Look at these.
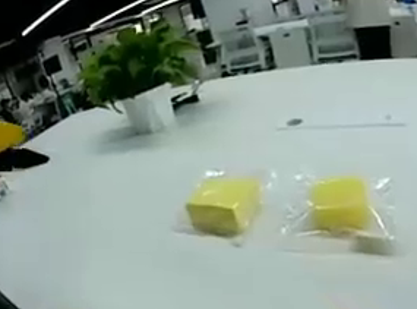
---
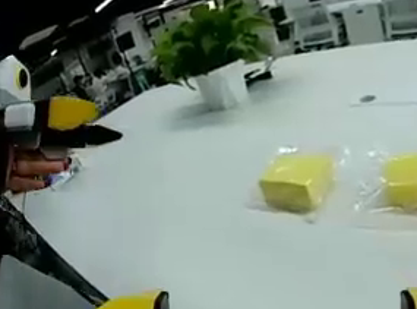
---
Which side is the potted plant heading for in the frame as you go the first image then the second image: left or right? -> right
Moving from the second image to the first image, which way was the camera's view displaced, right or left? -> right
